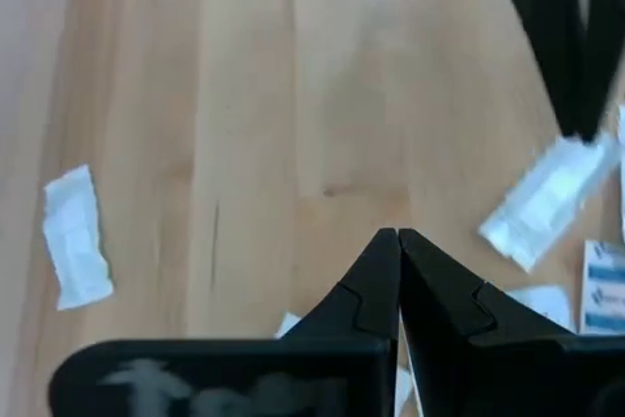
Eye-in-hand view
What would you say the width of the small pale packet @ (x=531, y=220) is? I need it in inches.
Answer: 0.8 inches.
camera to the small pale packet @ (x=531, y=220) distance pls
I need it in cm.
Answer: 15.2 centimetres.
